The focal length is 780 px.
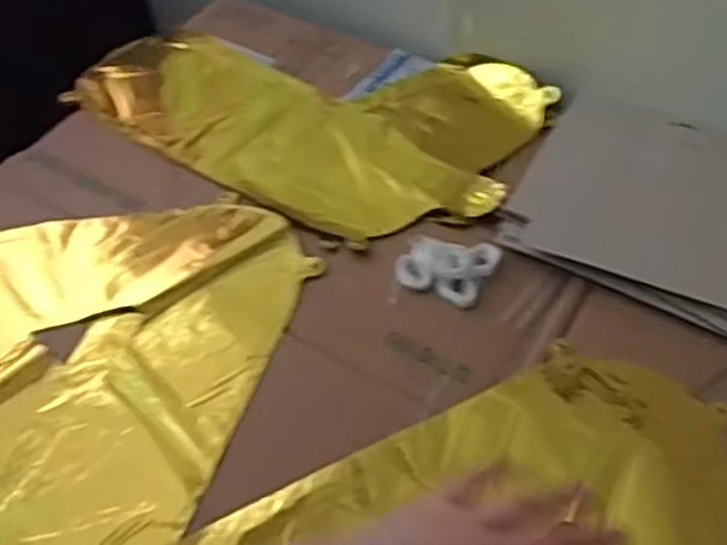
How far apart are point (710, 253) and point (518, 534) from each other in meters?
0.365

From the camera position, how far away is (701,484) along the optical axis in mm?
472

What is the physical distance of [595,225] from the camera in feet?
2.190

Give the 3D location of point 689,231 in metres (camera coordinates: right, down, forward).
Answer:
(0.274, -0.035, 0.654)

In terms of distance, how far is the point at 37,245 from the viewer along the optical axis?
616 millimetres

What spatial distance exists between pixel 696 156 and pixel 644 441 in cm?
27.9

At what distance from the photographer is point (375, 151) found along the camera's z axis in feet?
2.166

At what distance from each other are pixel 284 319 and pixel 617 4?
38.6 cm

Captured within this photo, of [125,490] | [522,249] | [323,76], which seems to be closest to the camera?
[125,490]

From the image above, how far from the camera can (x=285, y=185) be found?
2.084ft

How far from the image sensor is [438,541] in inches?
14.80

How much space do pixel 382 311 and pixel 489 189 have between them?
0.466ft

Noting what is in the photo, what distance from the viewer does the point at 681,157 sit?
652 millimetres

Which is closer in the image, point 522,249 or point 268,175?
point 522,249

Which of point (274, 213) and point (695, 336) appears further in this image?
point (274, 213)

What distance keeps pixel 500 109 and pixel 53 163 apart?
391 mm

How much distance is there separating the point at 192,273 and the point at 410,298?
16.7cm

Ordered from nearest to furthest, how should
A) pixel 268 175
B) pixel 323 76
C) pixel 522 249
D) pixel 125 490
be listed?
pixel 125 490, pixel 522 249, pixel 268 175, pixel 323 76

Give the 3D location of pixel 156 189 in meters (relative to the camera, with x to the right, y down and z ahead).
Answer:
(-0.176, -0.071, 0.663)

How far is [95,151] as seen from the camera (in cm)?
67.9

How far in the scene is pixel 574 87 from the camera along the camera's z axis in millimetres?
683

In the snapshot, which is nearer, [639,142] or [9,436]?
[9,436]

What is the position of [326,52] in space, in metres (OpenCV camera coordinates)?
(-0.036, -0.215, 0.759)
